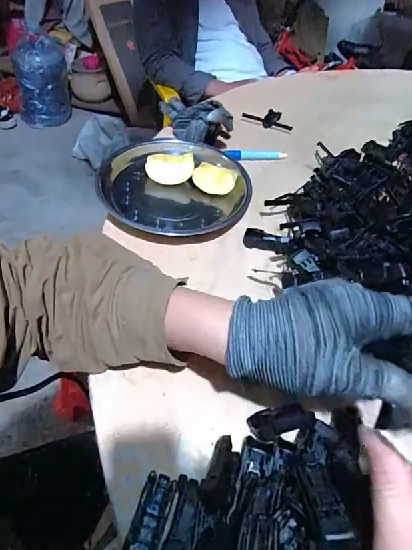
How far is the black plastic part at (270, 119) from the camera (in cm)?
62.4
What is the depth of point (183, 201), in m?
0.44
